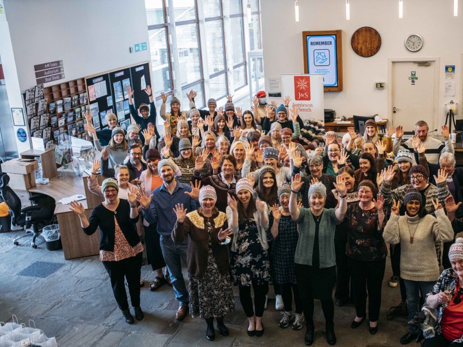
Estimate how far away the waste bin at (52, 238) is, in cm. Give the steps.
Opposite edges: (52, 224), (52, 250)
Real size ~ 37.1 cm
Apparent size = 250 - 224 = 26 px
Focal length ~ 540 px
Distance from the camera = focal length * real size / apparent size = 540 * 37.1 / 26 = 770.5 cm
